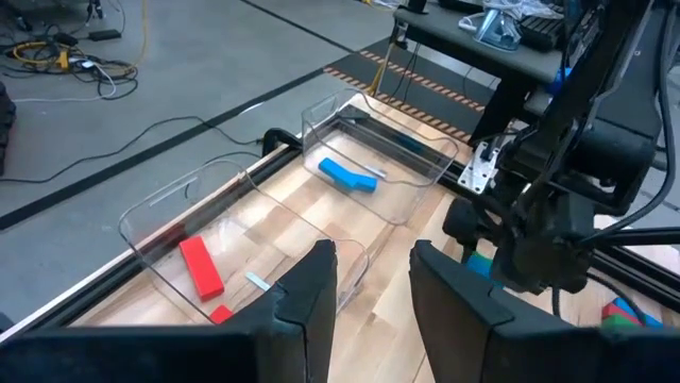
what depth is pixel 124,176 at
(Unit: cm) It's 165 centimeters away.
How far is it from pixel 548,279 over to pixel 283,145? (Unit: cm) It comes to 48 centimeters.
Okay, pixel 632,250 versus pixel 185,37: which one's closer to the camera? Going with pixel 632,250.
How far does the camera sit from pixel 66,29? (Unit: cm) It's roughly 248 centimeters from the lens.
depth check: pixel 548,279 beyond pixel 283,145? No.
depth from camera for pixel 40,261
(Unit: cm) Roughly 128 centimeters.
